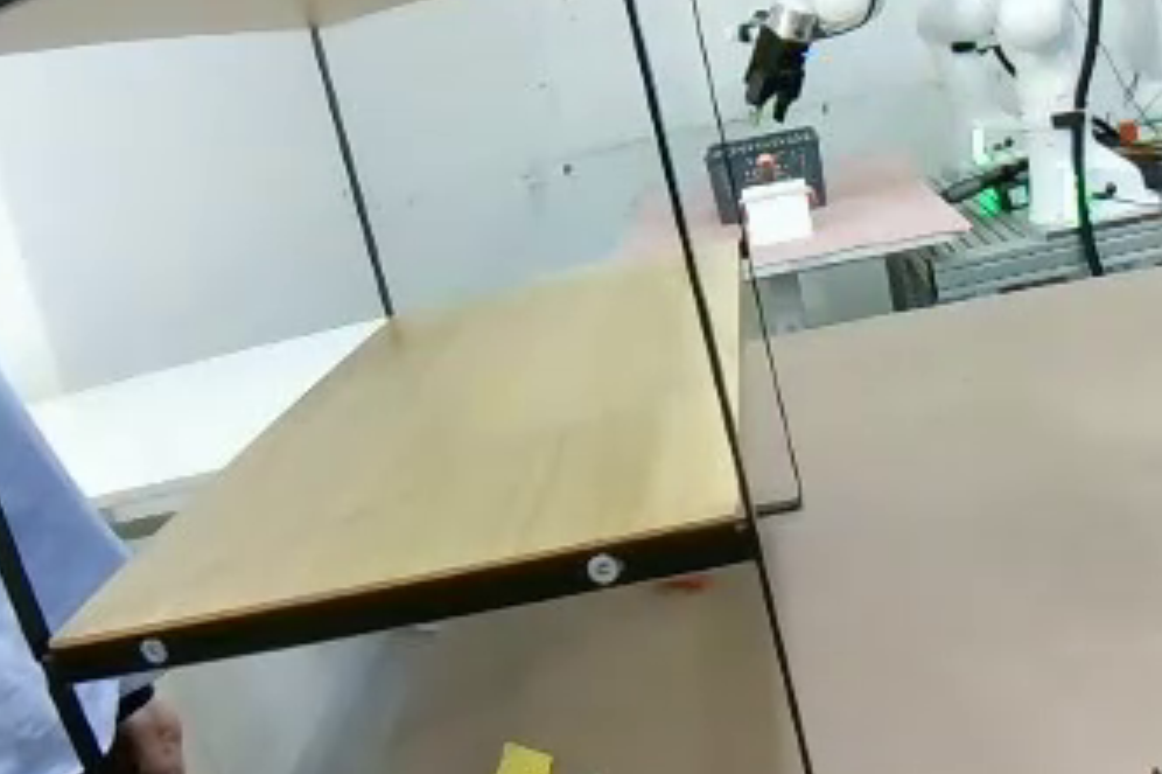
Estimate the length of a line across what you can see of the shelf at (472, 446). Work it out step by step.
Actual size ≈ 19.0 cm
Edges: (168, 521), (715, 387)
Apparent size = √((715 - 168)² + (521 - 387)²) = 563 px
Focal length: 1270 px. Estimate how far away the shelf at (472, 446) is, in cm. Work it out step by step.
Depth = focal length × actual size / apparent size = 1270 × 19.0 / 563 = 42.9 cm
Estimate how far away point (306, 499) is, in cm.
39.9
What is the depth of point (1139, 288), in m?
1.008
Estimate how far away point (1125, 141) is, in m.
2.223
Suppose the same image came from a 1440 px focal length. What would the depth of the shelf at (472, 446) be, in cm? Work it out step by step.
Depth = focal length × actual size / apparent size = 1440 × 19.0 / 563 = 48.6 cm
